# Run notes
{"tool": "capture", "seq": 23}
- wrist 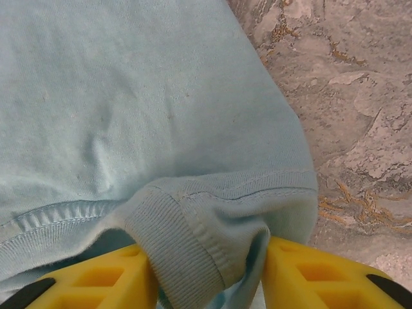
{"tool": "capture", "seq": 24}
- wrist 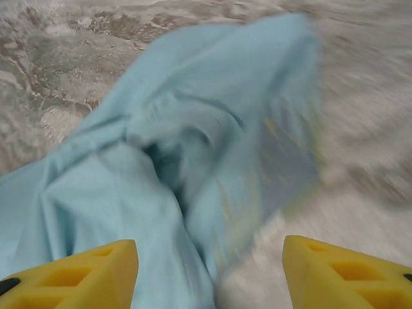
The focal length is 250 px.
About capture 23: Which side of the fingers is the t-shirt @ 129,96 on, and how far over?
Left: 4.1 centimeters
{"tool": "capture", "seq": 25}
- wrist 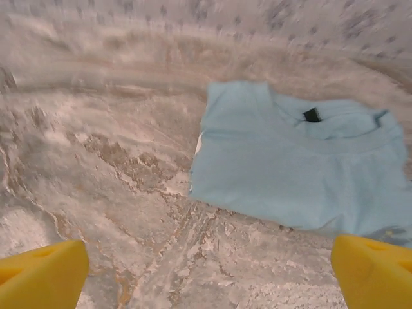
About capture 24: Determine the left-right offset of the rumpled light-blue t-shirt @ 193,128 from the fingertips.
Left: 1.0 centimeters
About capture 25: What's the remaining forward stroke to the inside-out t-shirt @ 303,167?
16.5 centimeters
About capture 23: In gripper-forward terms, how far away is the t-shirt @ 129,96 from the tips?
6.1 centimeters
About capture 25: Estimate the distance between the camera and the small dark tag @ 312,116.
28.7 centimeters
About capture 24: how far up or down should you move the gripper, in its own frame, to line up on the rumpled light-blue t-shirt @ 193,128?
Up: 1.0 centimeters
